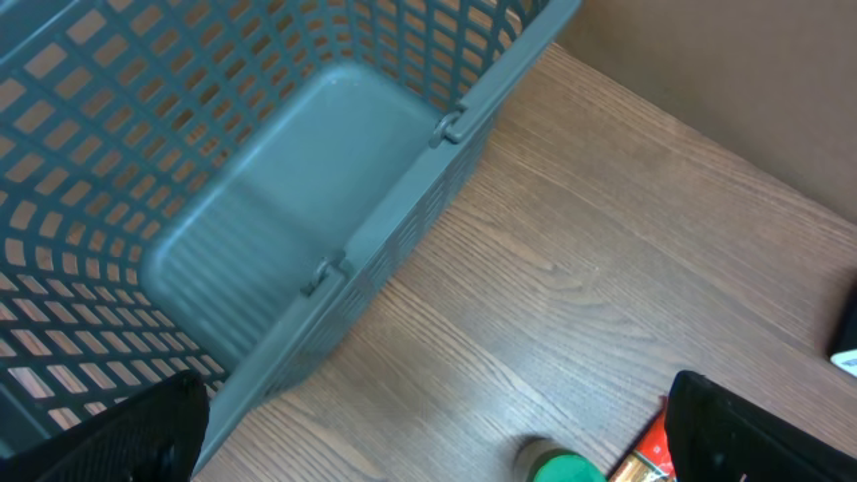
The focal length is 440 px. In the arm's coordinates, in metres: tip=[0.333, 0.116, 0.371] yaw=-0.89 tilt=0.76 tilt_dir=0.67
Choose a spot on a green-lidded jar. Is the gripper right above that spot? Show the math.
Green-lidded jar: pixel (549, 462)
Where the gripper would land: (424, 383)
Offset right in the picture ≈ 0.104 m
Offset up in the picture ≈ -0.061 m
Picture right, in the arm's axes = (cos(yaw), sin(yaw)) = (cos(-0.89), sin(-0.89)) = (0.629, -0.777)
Picture up, in the arm's axes = (-sin(yaw), cos(yaw)) = (0.777, 0.629)
Move = offset right * picture right + offset up * picture up = 0.104 * (0.629, -0.777) + (-0.061) * (0.777, 0.629) = (0.018, -0.119) m
Target = tip + move = (0.333, 0.116) + (0.018, -0.119) = (0.351, -0.003) m
Length of the move = sqrt(0.018^2 + (-0.119)^2) = 0.120 m
Lined up (within 0.02 m)? 0.120 >= 0.02, so no
